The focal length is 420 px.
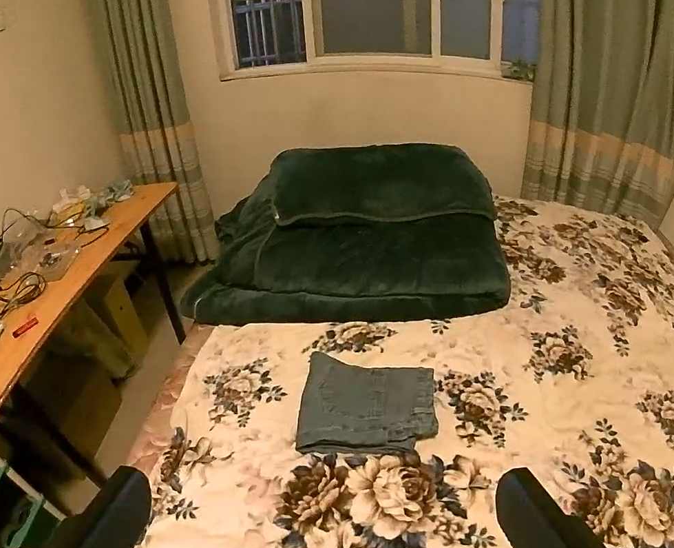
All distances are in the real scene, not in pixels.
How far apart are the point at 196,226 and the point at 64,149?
0.810 metres

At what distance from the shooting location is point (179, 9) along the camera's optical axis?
1596 millimetres

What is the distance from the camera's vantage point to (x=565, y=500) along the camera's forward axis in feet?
2.111

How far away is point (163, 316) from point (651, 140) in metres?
2.500

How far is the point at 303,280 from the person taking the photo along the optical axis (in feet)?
3.593

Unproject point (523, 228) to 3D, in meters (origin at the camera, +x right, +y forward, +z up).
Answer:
(0.695, 1.466, 0.189)

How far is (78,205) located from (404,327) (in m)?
1.284

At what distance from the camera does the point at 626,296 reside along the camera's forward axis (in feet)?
3.749

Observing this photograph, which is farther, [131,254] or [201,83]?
[201,83]

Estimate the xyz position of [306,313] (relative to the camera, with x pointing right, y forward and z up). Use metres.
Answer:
(-0.079, 1.090, -0.104)

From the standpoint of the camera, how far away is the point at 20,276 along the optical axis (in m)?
1.039

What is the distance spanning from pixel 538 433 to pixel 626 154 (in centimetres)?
151.8

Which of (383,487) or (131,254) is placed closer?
(383,487)

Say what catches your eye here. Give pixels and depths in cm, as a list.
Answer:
- cluttered wooden desk (41, 305): 93.1 cm
- floral bed cover (557, 400): 84.2 cm
- folded dark green quilt (358, 236): 117.0 cm

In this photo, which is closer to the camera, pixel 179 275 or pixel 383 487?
pixel 383 487

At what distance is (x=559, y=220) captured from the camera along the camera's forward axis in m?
1.519

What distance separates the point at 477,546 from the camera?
593 mm

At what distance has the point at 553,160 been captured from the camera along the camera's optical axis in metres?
1.667
